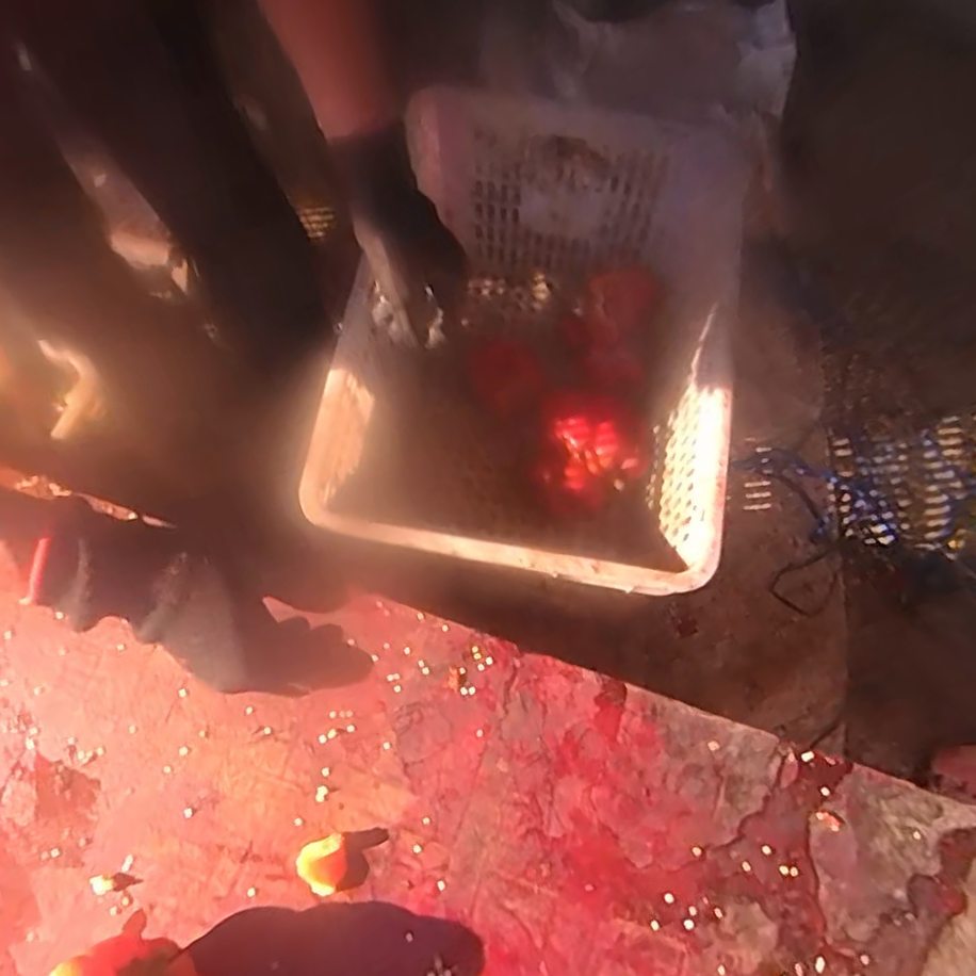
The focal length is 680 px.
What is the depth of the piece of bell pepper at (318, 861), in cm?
42.1
